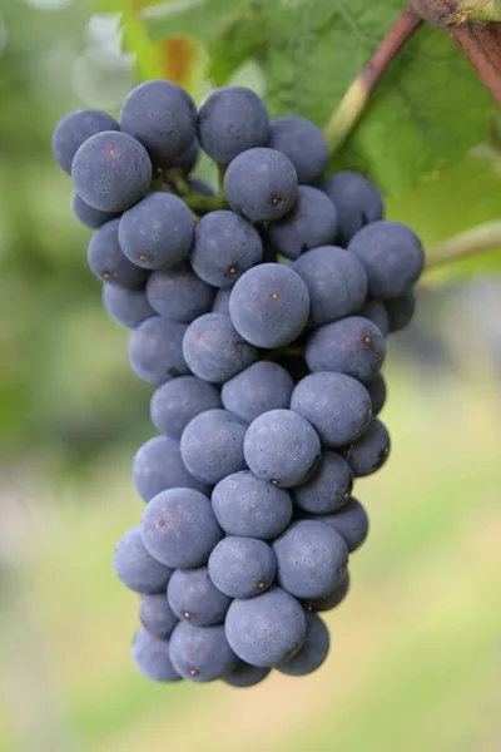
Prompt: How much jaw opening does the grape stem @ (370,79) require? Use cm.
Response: 0.4

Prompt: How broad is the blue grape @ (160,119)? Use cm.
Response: 1.6

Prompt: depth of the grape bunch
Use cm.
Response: 23.4

